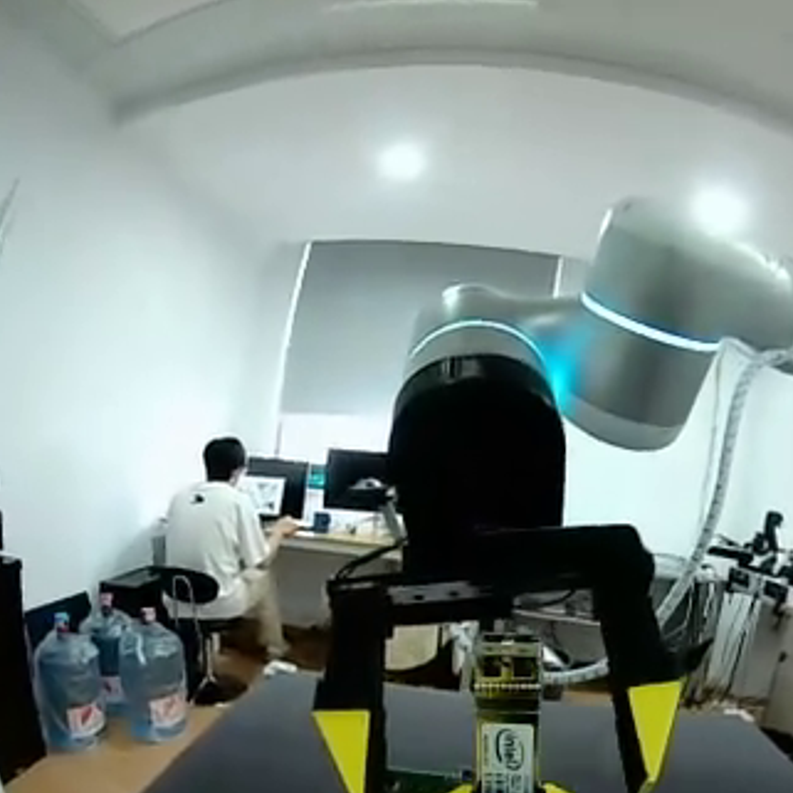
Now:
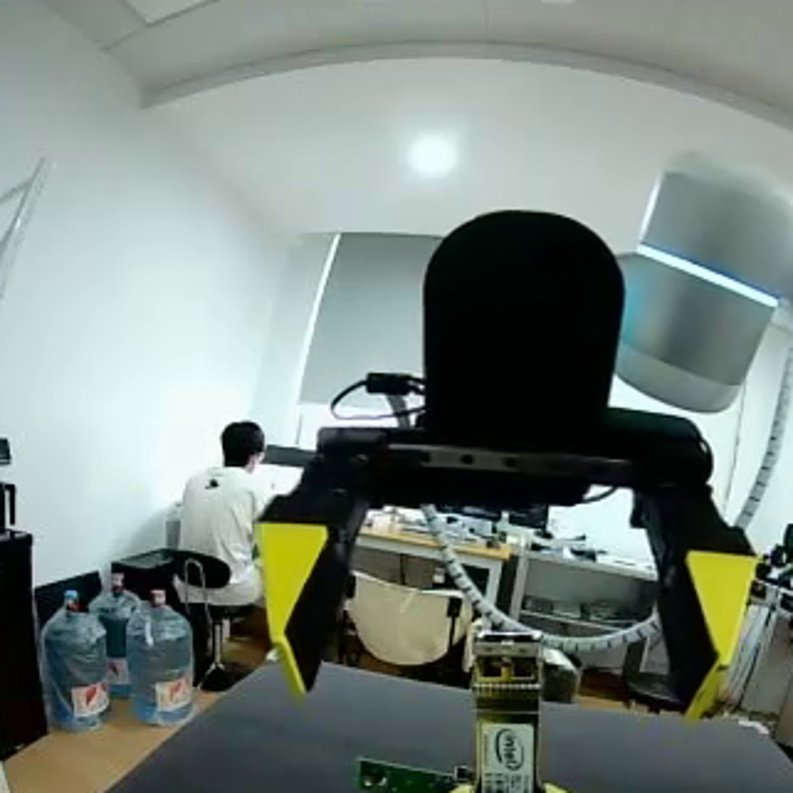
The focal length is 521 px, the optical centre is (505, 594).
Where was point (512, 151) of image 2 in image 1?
[481, 154]
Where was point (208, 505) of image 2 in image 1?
[194, 519]
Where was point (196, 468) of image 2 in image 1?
[180, 484]
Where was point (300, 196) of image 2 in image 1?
[271, 206]
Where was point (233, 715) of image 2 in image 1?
[241, 730]
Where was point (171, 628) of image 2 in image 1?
[163, 645]
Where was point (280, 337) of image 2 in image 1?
[256, 348]
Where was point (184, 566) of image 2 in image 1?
[171, 583]
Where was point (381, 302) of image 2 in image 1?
[354, 309]
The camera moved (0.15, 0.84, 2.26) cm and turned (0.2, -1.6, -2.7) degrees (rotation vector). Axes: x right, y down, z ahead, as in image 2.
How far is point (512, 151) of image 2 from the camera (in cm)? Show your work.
Match in image 1: (481, 154)
Lens distortion: too large to triangulate
Depth by eye ≈ 165.9 cm
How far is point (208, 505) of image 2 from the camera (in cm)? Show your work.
Match in image 1: (194, 519)
Lens distortion: too large to triangulate
Depth by eye ≈ 193.7 cm
